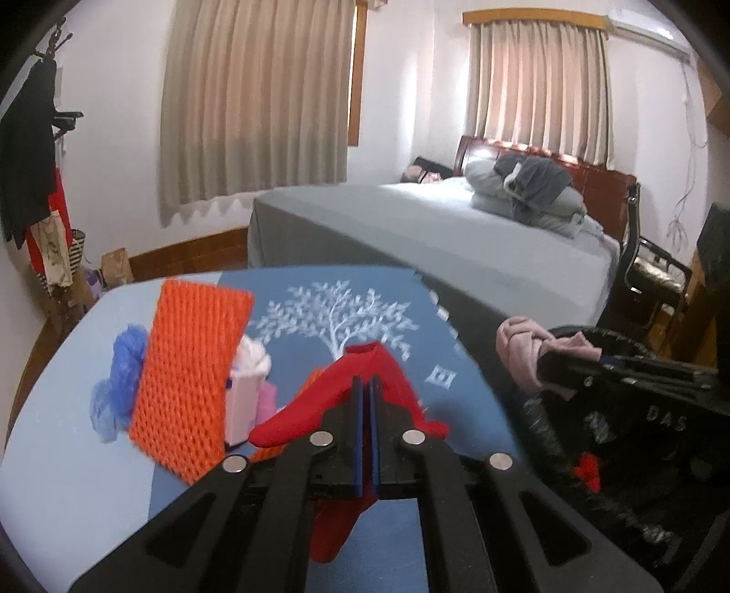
camera distance pixel column 353, row 163 minus the grey bed at pixel column 456, row 237 ... 147.4 centimeters
depth of pixel column 463, row 110 ... 217.9 centimeters
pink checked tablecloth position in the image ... pink checked tablecloth not found
the red cloth at pixel column 365, row 379 distance from viewpoint ... 12.0 centimeters
small white-pink carton position in the image ... column 242, row 406
